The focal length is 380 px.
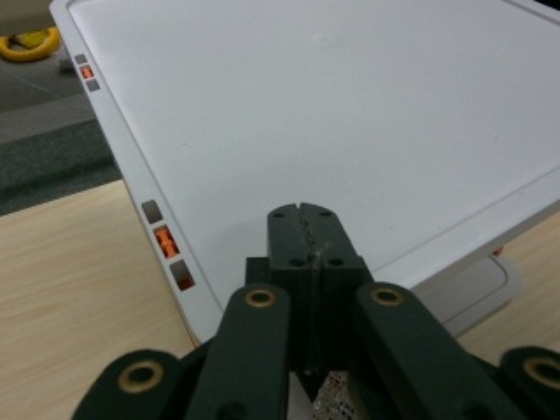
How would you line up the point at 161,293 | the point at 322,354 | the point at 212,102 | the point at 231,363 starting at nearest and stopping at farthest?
the point at 231,363 < the point at 322,354 < the point at 212,102 < the point at 161,293

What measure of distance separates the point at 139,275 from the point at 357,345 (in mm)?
259

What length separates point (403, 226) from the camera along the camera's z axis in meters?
0.120

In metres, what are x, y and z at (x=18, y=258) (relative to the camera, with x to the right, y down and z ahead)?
(-0.218, 0.040, 0.308)

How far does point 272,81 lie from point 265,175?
0.057 meters

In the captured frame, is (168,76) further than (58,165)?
No

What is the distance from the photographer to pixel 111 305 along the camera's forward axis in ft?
0.929

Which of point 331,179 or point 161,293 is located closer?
point 331,179

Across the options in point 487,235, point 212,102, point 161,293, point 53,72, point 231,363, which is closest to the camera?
point 231,363

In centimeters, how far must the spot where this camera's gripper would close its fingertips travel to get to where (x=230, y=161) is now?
4.2

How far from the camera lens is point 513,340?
10.64 inches

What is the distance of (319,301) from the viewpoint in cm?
7.8

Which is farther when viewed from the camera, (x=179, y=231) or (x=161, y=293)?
(x=161, y=293)

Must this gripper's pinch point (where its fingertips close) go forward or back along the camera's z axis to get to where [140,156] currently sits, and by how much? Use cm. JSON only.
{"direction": "forward", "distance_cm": 2.5}

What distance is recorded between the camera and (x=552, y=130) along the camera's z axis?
0.147 metres

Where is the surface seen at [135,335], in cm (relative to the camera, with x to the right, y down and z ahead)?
(-10.4, 9.0, 26.9)

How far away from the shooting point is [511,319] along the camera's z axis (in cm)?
28.0

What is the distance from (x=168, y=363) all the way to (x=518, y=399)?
0.168ft

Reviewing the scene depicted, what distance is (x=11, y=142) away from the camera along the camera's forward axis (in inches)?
51.42

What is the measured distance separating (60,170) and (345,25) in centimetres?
127.0

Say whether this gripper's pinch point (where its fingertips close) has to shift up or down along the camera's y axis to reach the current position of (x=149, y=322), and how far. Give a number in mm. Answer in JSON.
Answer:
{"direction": "down", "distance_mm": 75}

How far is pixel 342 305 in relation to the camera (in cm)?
7.7

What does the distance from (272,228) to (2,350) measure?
0.275m

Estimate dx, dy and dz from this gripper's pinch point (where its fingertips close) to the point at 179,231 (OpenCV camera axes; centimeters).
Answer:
(-3.8, -0.1, 0.4)

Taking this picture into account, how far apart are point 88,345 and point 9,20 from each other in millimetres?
1306

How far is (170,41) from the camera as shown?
0.629 ft

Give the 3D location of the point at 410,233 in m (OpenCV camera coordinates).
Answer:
(0.040, 0.007, 0.118)
